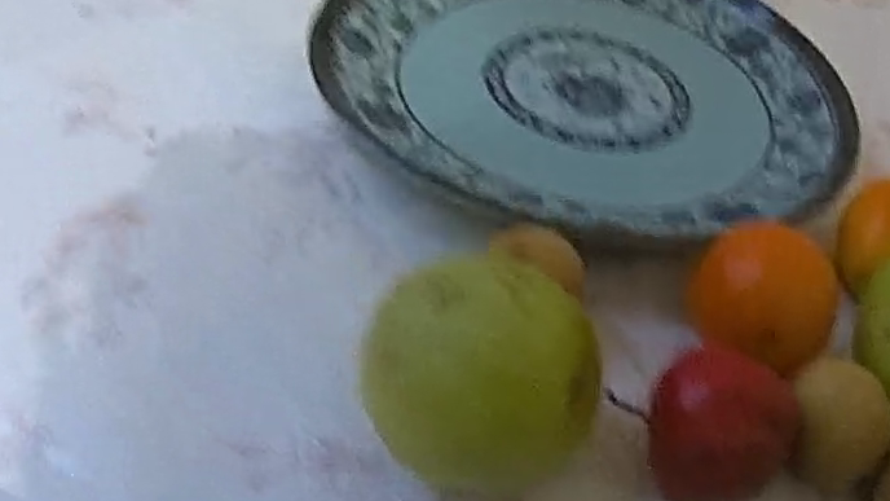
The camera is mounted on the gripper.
Question: Determine whether the big green fruit at [480, 360] is narrower than 0.09 m. (Y/N)
Answer: Y

Question: How do the blue patterned plate and the big green fruit at [480, 360] compare, which is closer to the camera?
Answer: big green fruit

